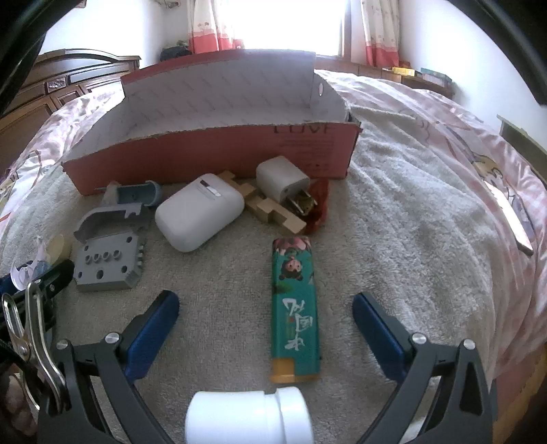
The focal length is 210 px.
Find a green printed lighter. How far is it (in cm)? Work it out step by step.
Pixel: (296, 307)
Edges: (271, 310), (317, 309)
Span in the image = sqrt((317 - 271)^2 + (310 - 309)^2) = 46 px
True span ≈ 2.2 cm
Depth = focal length * true span / span in the image = 210 * 2.2 / 46 = 10.0 cm
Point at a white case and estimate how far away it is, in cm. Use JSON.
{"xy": [198, 215], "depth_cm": 11.7}
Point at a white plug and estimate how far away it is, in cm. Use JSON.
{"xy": [282, 178], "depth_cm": 12.8}
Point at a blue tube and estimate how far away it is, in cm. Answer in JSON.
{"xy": [137, 195], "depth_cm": 13.9}
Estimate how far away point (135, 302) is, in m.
0.103
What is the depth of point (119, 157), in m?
0.131
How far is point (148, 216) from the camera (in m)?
0.134
